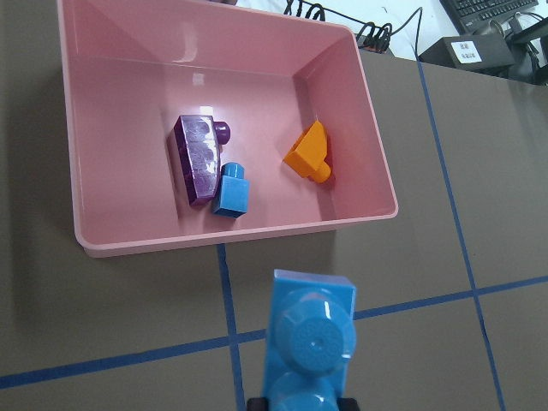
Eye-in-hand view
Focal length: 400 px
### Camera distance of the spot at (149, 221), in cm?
41.6 centimetres

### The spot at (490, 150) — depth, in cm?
72.3 centimetres

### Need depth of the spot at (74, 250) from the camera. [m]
0.378 metres

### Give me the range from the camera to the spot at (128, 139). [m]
0.429 metres

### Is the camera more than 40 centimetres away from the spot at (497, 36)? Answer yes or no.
Yes

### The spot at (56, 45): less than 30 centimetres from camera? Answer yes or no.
No

